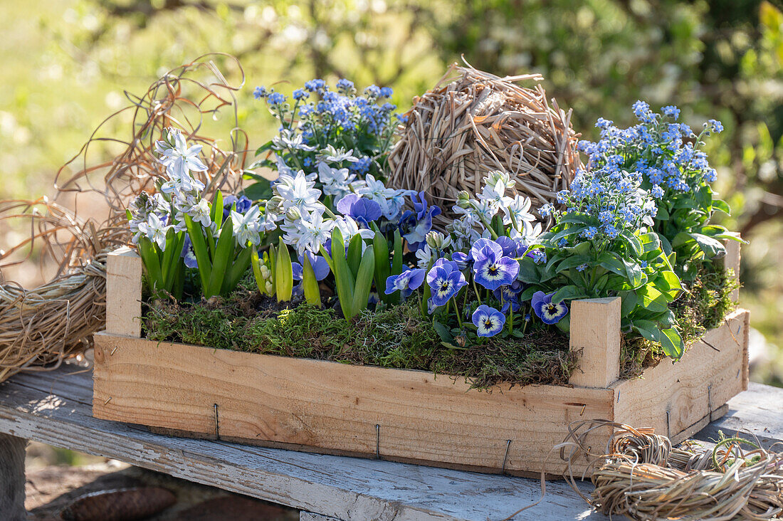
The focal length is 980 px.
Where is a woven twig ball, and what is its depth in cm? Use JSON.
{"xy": [484, 139], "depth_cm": 79.9}
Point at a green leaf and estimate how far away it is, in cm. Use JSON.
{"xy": [342, 273], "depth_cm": 71.3}
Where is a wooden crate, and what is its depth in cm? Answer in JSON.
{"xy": [402, 393], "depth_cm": 69.1}
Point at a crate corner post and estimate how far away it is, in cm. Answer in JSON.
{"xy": [124, 293], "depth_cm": 75.8}
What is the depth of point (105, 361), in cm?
76.3
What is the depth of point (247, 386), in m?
0.728
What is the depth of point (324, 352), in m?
0.712
